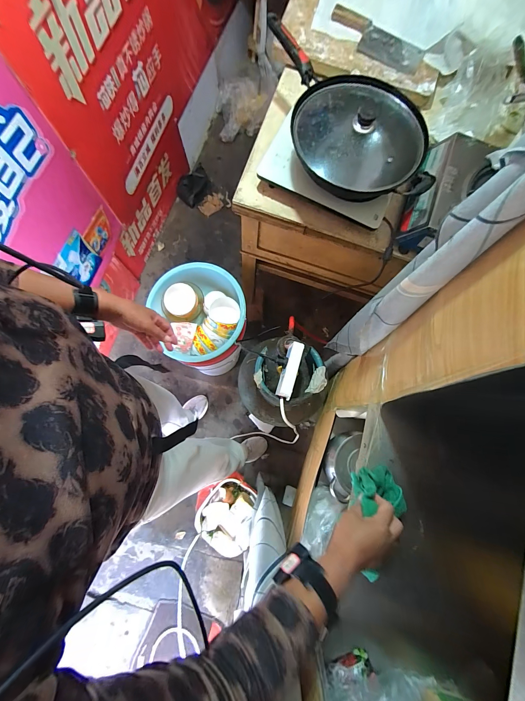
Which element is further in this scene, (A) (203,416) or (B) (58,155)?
(A) (203,416)

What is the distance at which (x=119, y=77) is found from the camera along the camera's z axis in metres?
1.046

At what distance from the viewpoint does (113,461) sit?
0.244 metres

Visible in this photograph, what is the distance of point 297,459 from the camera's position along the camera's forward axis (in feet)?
4.217

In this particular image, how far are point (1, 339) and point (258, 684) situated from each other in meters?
0.406

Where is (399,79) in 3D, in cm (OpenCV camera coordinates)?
(40.4, -78.6, 86.5)

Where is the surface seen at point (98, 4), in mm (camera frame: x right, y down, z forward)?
(-496, -1036, 907)

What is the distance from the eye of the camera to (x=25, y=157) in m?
0.814

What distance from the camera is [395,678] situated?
1.294 ft

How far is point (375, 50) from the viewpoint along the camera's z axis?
87.4cm

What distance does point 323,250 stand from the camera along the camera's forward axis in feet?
2.816

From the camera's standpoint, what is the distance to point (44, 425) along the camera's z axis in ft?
0.653

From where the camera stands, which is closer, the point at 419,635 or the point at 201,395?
the point at 419,635

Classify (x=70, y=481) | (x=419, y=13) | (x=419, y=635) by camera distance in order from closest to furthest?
(x=70, y=481) → (x=419, y=635) → (x=419, y=13)

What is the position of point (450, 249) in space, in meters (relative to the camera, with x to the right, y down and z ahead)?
(0.228, -0.120, 0.339)

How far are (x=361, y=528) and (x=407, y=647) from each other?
0.982ft

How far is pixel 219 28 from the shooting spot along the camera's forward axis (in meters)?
1.527

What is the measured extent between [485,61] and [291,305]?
1.005 m

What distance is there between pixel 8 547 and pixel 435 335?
0.468 meters

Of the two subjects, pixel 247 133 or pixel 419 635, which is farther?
pixel 247 133

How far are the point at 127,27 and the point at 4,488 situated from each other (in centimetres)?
150.0

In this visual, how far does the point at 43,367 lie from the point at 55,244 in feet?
3.309

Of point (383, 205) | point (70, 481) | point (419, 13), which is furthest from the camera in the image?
point (419, 13)
